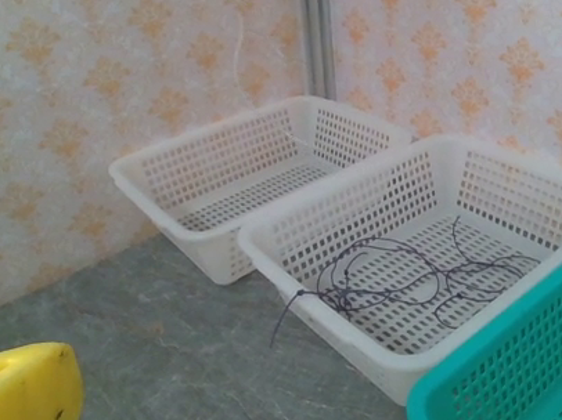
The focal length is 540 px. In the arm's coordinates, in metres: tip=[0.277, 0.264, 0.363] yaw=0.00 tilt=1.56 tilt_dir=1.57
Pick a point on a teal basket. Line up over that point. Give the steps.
Teal basket: pixel (496, 411)
Where the gripper would land: below the picture
Offset right in the picture ≈ 0.103 m
Offset up in the picture ≈ 0.228 m
Picture right, in the arm's axes = (cos(yaw), sin(yaw)) = (cos(0.00), sin(0.00)) = (1.000, 0.000)
Picture up, in the arm's axes = (-sin(yaw), cos(yaw)) = (0.000, 1.000)
Move = offset right × picture right + offset up × picture up = 0.103 × (1.000, 0.000) + 0.228 × (0.000, 1.000) = (0.103, 0.228) m
New position = tip + move = (0.277, 0.264) + (0.103, 0.228) = (0.380, 0.492) m
Length of the move = √(0.103² + 0.228²) = 0.250 m
Lined up before the move (within 0.02 m)? 0.250 ≥ 0.02, so no
